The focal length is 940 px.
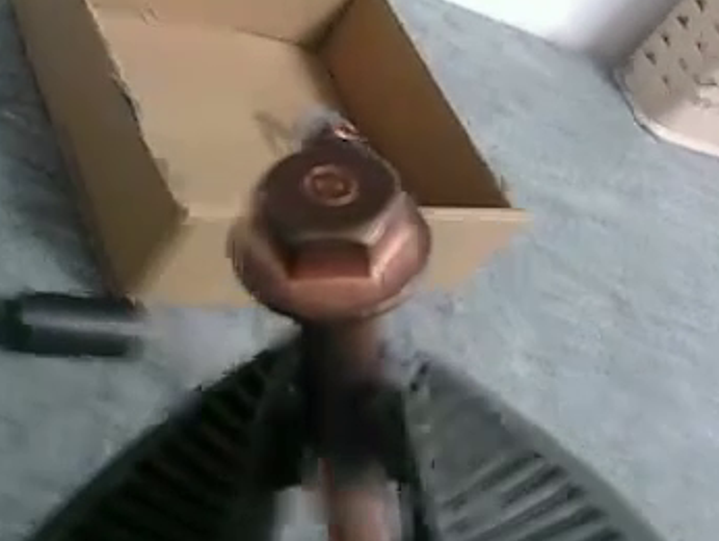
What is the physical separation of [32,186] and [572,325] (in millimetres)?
240

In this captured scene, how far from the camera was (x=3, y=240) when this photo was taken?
28.1 centimetres

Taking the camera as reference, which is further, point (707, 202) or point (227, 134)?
point (707, 202)

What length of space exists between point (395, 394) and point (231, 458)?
0.069 feet

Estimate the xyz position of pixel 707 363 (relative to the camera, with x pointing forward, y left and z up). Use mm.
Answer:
(464, -171, -45)

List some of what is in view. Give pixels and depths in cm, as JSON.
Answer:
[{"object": "copper bolt", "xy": [325, 234], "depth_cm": 9.6}]

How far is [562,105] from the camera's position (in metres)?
0.56

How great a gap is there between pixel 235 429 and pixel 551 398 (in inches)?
11.23

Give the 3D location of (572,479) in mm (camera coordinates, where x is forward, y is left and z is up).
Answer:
(99, -22, -22)

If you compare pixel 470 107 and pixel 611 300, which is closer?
pixel 611 300

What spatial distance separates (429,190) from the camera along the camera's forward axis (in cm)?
39.5

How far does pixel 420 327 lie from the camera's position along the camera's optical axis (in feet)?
1.20

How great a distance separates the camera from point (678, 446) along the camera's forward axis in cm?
40.7

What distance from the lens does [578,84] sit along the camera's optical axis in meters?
0.60

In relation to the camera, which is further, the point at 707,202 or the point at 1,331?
the point at 707,202

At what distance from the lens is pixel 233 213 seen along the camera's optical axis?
0.27 metres

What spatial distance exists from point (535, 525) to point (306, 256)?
0.04 meters

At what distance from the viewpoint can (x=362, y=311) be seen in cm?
10.1
